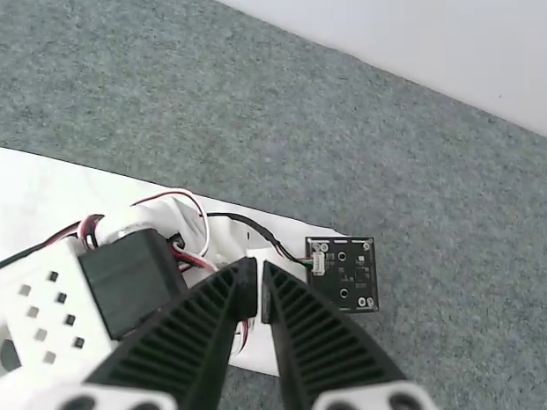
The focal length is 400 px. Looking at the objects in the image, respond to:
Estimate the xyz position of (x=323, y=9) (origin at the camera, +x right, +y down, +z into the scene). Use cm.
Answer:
(5.7, -22.4, 45.3)

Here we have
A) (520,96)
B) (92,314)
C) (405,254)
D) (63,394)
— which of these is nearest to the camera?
(63,394)

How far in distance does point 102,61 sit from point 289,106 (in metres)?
0.192

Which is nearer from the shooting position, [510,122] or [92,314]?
[92,314]

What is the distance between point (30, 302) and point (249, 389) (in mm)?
222

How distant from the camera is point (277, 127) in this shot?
1.380 feet

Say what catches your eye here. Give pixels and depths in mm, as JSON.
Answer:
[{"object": "white shirt", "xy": [48, 181], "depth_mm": 337}]

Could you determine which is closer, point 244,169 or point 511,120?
point 244,169

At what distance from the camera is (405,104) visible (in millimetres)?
484

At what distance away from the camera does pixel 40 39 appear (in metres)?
0.385

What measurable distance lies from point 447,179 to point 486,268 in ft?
0.355

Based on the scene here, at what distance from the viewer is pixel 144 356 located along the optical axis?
9.0cm

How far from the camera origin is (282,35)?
1.549 ft

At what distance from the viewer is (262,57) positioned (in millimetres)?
451

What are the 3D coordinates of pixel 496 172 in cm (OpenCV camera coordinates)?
(27.4, -4.1, 48.2)

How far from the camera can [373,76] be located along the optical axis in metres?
0.487

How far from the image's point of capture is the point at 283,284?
12.2 centimetres

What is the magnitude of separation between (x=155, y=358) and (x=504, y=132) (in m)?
0.551
